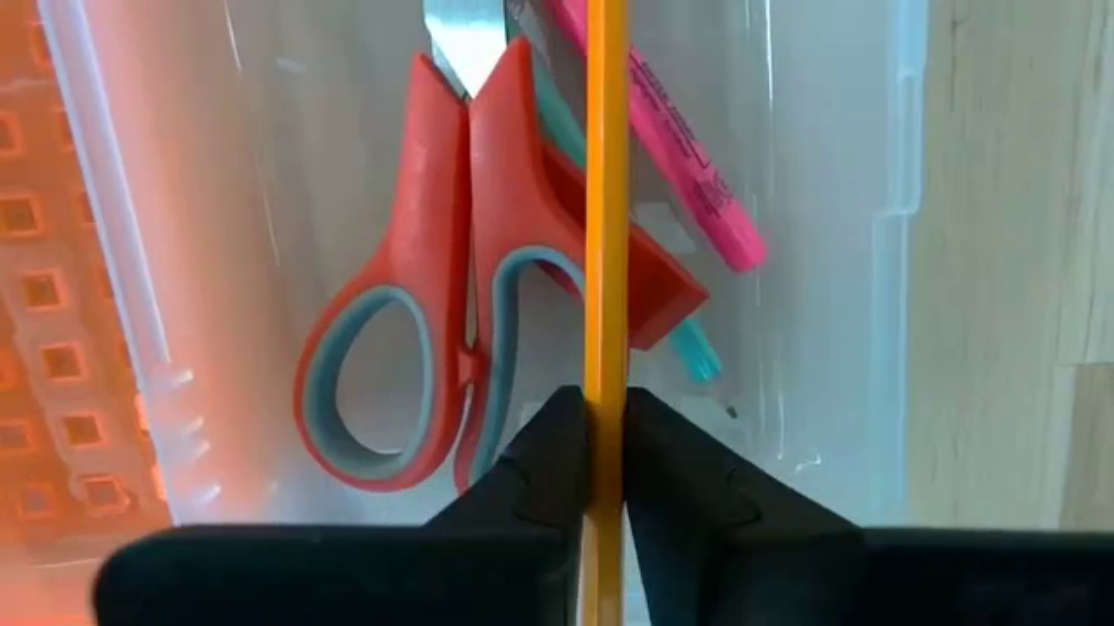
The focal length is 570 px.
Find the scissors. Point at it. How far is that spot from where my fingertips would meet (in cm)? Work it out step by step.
Where the fingertips would meet: at (613, 416), depth: about 11.0 cm
Scissors: at (489, 188), depth: about 10.0 cm
Ahead = object depth - fingertip depth = 10.0 - 11.0 = -1.0 cm
Right of the fingertips: about -2.3 cm
Down from the fingertips: about -4.2 cm
Straight-line distance = sqrt(ahead^2 + right^2 + down^2) = sqrt((-1.0)^2 + (-2.3)^2 + (-4.2)^2) = 4.9 cm
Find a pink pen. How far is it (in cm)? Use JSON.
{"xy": [679, 155], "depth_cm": 11.6}
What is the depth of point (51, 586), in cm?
14.5
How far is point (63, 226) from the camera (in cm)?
13.0
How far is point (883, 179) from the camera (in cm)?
13.1
